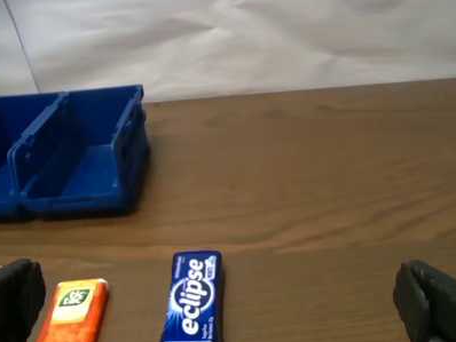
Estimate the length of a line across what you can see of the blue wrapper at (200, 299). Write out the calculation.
Real size ≈ 3.7 cm
Opposite edges: (168, 298), (221, 300)
Apparent size = √((221 − 168)² + (300 − 298)²) = 53 px
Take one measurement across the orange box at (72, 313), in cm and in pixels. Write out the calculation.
Real size ≈ 3.8 cm
Opposite edges: (50, 308), (101, 320)
Apparent size = √((101 − 50)² + (320 − 308)²) = 52 px
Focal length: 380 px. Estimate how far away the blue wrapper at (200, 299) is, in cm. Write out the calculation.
Distance from the camera = focal length × real size ÷ apparent size = 380 × 3.7 ÷ 53 = 26.5 cm
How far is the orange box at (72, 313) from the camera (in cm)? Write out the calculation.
Distance from the camera = focal length × real size ÷ apparent size = 380 × 3.8 ÷ 52 = 27.8 cm
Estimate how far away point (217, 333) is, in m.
0.245
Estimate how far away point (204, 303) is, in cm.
25.6
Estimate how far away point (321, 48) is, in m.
0.580
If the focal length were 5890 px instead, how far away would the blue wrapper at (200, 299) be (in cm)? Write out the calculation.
Distance from the camera = focal length × real size ÷ apparent size = 5890 × 3.7 ÷ 53 = 411.2 cm
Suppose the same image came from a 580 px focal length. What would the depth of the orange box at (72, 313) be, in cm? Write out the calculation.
Distance from the camera = focal length × real size ÷ apparent size = 580 × 3.8 ÷ 52 = 42.4 cm
